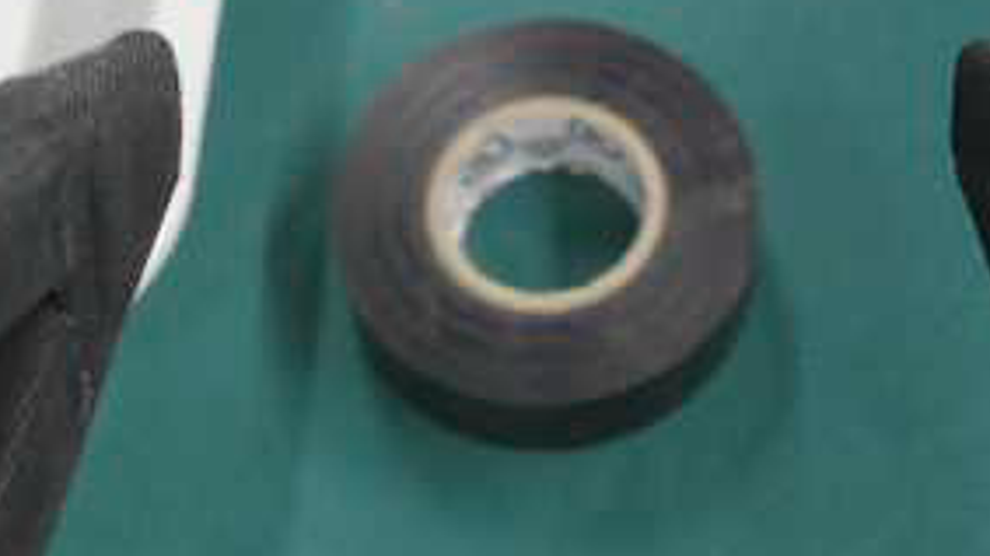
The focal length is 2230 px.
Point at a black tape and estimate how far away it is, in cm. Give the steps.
Position in the image: (526, 372)
Opposite edges: (334, 234), (753, 234)
Apparent size = 753 - 334 = 419 px
True size: about 6.5 cm
Depth = focal length * true size / apparent size = 2230 * 6.5 / 419 = 34.6 cm
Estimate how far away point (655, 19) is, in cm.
38.5
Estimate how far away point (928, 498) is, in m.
0.338
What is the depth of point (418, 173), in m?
0.349
